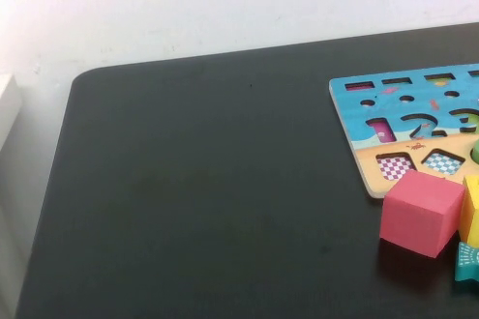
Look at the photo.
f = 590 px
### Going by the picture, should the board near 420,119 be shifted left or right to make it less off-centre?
left

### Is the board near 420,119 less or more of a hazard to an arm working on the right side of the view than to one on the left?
more

